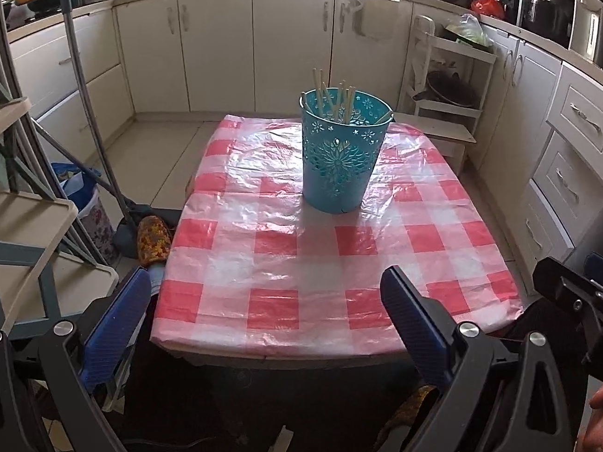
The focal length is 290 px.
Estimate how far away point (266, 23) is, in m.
1.175
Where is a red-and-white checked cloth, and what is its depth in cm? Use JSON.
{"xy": [312, 258], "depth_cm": 36.9}
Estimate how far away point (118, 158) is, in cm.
134.1
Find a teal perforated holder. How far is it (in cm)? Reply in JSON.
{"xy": [343, 154], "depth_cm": 35.6}
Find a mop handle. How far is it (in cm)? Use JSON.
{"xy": [85, 91], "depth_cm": 50.0}
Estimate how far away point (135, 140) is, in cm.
147.1
